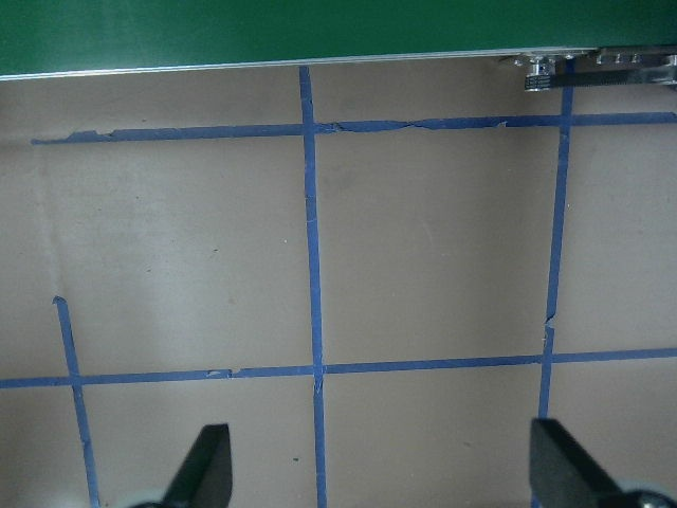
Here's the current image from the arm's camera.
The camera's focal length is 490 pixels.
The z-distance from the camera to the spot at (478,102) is 450 mm.
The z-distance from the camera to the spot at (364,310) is 495 mm.
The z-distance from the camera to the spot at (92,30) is 359 mm.
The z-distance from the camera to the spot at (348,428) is 527 mm.
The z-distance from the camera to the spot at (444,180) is 467 mm.
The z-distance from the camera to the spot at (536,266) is 491 mm.
